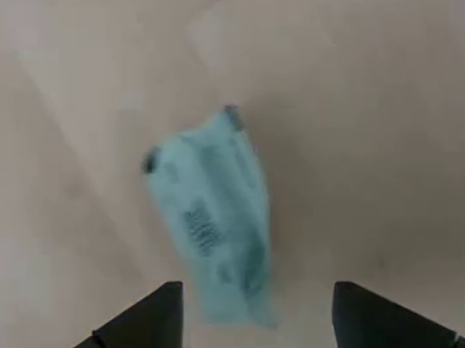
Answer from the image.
The span of the green packet at pixel x=202, y=167 along its longest direction is 6.0 centimeters.
The green packet at pixel x=202, y=167 has a depth from the camera of 11.6 centimeters.
